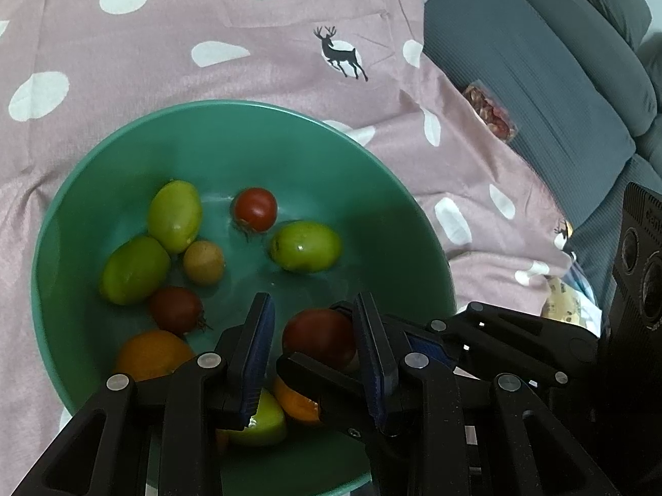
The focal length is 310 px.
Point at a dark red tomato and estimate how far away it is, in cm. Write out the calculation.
Position in the image: (253, 206)
Opposite edges: (232, 210), (277, 210)
Span in the image = 277 - 232 = 45 px
True span ≈ 3.1 cm
Depth = focal length × true span / span in the image = 310 × 3.1 / 45 = 21.4 cm
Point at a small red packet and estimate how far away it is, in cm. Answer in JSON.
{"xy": [479, 97], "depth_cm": 47.2}
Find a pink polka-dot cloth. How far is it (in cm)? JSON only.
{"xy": [98, 5], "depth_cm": 25.2}
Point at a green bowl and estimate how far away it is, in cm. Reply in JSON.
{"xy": [225, 147], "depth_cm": 18.9}
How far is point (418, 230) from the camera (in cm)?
18.3
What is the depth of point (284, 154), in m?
0.20
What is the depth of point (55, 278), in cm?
9.6
